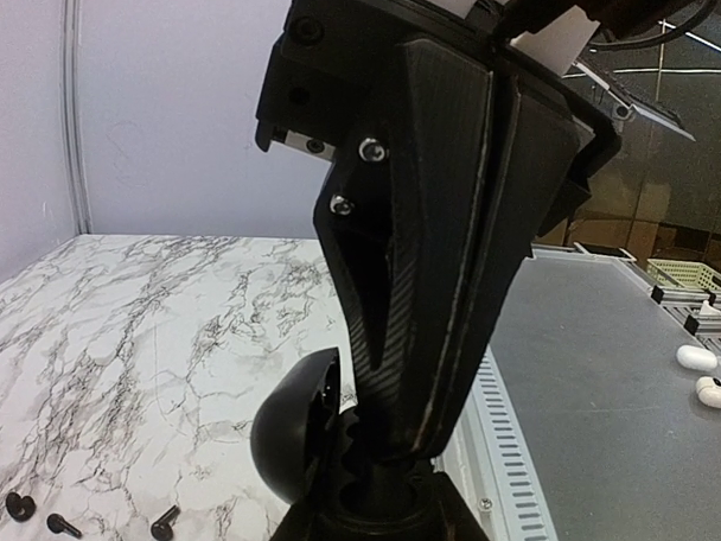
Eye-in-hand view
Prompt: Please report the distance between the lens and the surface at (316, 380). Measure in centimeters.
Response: Roughly 8.1 cm

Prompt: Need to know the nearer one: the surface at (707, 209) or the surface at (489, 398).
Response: The surface at (489, 398)

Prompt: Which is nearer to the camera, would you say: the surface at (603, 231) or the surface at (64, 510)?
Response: The surface at (64, 510)

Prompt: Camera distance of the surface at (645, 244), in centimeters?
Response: Roughly 247.2 cm

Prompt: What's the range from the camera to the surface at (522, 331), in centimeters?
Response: Roughly 49.6 cm

